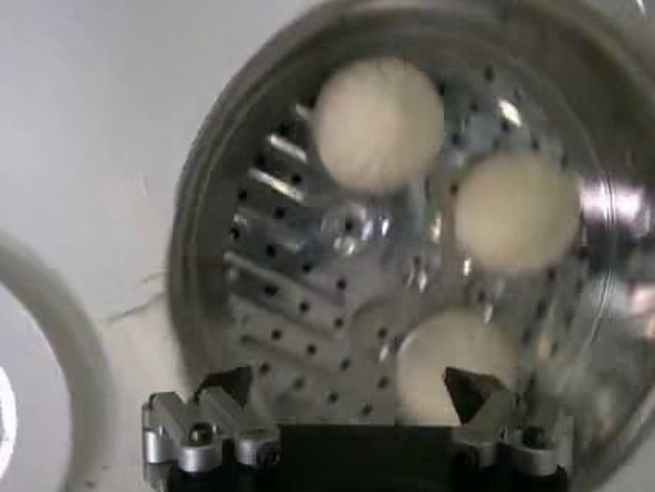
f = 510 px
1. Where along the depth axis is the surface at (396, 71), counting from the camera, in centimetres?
About 27.5 centimetres
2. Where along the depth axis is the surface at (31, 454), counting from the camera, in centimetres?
About 42.7 centimetres
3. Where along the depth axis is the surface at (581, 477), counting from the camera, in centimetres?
About 28.1 centimetres
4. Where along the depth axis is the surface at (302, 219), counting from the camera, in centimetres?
About 31.4 centimetres
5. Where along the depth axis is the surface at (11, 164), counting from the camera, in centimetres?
About 41.4 centimetres
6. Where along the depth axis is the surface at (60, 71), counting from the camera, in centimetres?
About 41.5 centimetres
